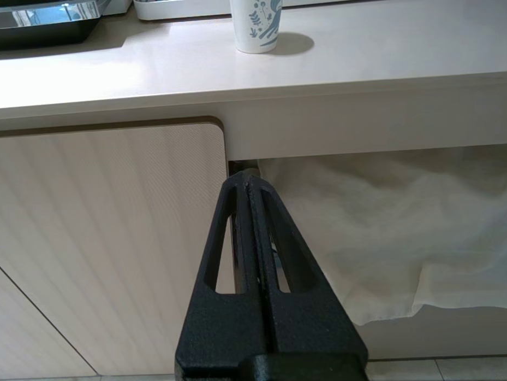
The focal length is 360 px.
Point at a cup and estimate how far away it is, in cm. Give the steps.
Pixel: (250, 23)
Edge pixels: (234, 26), (279, 26)
Span in pixels = 279 - 234 = 45 px
True span ≈ 5.4 cm
Depth = focal length * true span / span in pixels = 360 * 5.4 / 45 = 43.2 cm
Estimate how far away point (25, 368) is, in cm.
96.8
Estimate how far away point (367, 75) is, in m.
0.389
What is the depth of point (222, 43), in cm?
47.5
